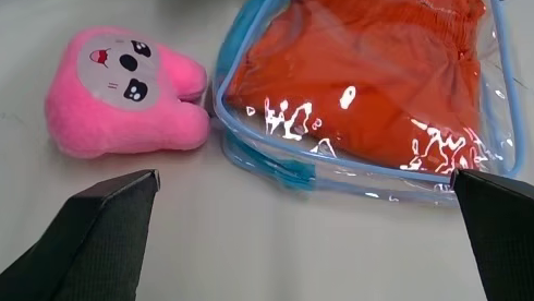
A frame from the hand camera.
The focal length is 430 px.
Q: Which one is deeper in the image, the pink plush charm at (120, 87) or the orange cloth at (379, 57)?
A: The orange cloth
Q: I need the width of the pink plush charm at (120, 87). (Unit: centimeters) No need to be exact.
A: 9 centimeters
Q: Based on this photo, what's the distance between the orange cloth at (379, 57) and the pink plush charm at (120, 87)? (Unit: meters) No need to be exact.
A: 0.17 meters
